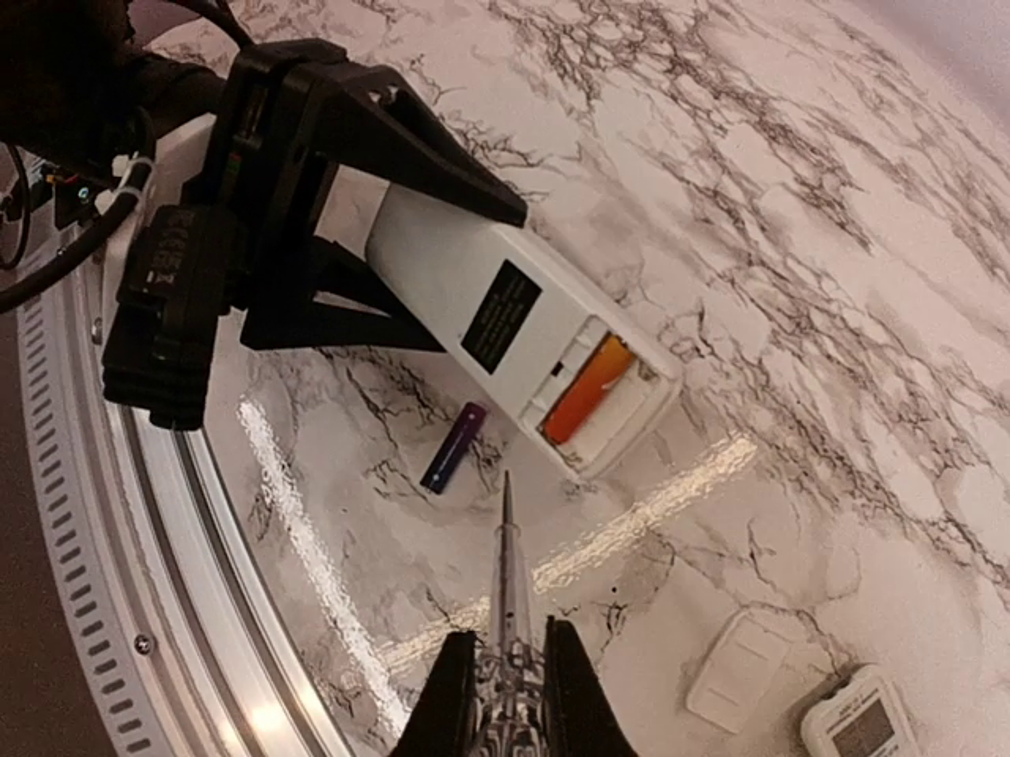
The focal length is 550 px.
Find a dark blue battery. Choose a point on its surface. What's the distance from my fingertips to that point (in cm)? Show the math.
Where the fingertips would meet: at (505, 646), depth ≈ 9.4 cm
Dark blue battery: at (471, 417), depth ≈ 23.9 cm
Forward = object depth − fingertip depth = 23.9 − 9.4 = 14.5 cm
Right of the fingertips ≈ -1.2 cm
Down from the fingertips ≈ -3.3 cm
Straight-line distance = √(forward² + right² + down²) = √(14.5² + (-1.2)² + (-3.3)²) = 14.9 cm
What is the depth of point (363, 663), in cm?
20.7
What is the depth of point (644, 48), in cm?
35.4
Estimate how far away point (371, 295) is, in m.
0.219
